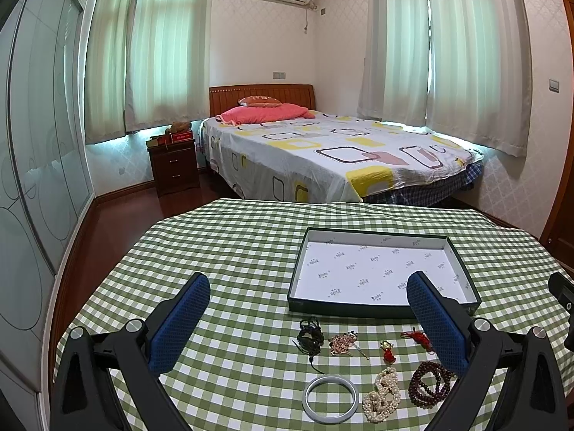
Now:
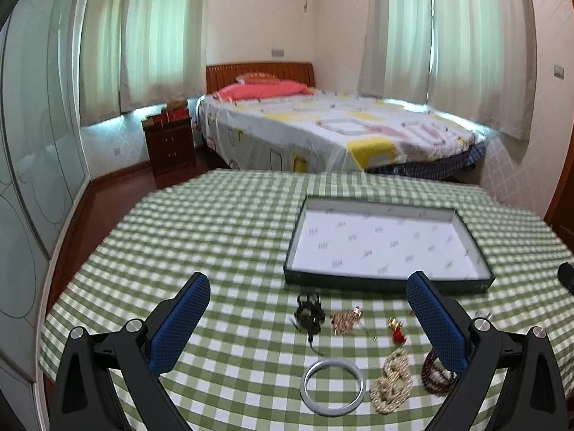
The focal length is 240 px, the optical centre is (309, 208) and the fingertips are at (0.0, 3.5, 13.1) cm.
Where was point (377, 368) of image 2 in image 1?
[369, 383]
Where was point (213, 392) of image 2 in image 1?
[226, 404]
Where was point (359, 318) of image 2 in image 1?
[354, 341]
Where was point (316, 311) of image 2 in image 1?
[316, 334]
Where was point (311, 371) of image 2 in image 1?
[311, 386]
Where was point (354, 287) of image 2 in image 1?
[351, 313]
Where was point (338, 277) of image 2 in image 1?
[337, 304]
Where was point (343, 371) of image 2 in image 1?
[339, 386]
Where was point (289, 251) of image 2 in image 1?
[292, 280]
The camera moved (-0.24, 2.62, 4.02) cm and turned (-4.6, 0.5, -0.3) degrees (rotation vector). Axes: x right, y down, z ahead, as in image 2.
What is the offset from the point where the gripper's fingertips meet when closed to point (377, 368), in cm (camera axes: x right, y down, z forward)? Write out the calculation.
Same point in image 1: (369, 383)
Lens distortion: too large to triangulate
Depth by eye ≈ 22.0 cm
Right of the camera ≈ 7.8 cm
Down from the camera ≈ 18.2 cm
From the fingertips = (right, down, depth) − fingertips = (7.8, 18.2, 22.0) − (0.0, 3.5, 13.1) = (7.8, 14.7, 8.9) cm
Between the fingers? no
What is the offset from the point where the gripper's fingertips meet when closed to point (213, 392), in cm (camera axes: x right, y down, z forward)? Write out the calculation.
Same point in image 1: (226, 404)
Lens distortion: too large to triangulate
Depth by eye ≈ 18.4 cm
Right of the camera ≈ -10.4 cm
Down from the camera ≈ 19.9 cm
From the fingertips = (right, down, depth) − fingertips = (-10.4, 19.9, 18.4) − (0.0, 3.5, 13.1) = (-10.4, 16.4, 5.3) cm
Between the fingers? no
